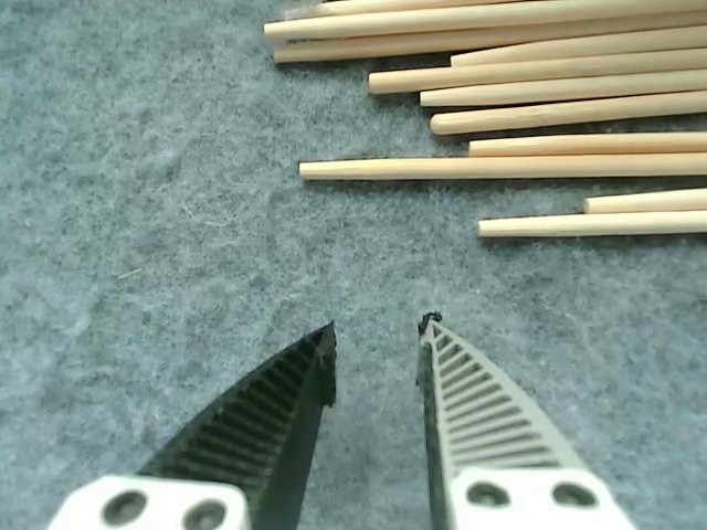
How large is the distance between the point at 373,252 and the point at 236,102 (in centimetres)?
5.8

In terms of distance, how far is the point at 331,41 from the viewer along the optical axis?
0.449 ft

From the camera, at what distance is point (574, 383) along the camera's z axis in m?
0.13

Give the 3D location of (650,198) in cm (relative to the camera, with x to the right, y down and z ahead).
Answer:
(7.6, -1.7, 12.8)

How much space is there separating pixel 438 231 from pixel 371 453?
0.200 ft

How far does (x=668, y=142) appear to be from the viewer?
0.417 feet

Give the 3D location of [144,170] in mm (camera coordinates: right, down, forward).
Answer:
(-59, -26, 142)

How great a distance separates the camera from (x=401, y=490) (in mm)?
128

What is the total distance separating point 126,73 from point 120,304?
6.7 cm

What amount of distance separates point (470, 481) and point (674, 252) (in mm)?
93

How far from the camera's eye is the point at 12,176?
5.72 inches

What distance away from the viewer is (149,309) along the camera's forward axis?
0.14 metres

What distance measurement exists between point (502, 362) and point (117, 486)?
0.09 metres

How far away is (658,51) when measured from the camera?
5.14 inches

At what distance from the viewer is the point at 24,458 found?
0.450ft

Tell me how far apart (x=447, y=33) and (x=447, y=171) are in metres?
0.04

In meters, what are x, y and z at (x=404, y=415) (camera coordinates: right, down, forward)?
(0.014, 0.040, 0.130)

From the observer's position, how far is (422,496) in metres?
0.13
